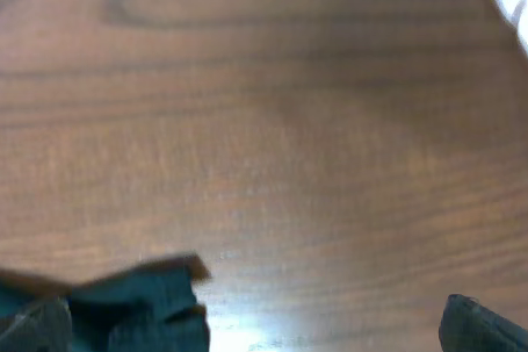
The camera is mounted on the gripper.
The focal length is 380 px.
Q1. What's the forward offset of the fabric located at (139, 343) from the fingertips along the tool axis?
A1. Roughly 0.087 m.

Q2. From the wrist camera, does the fabric located at (139, 343) show up left or right of the gripper?
A2. Left.

Q3. In the picture from the camera on the wrist, what's the up/down difference between the fabric located at (139, 343) and the gripper's direction line?
A3. About 0.101 m down.

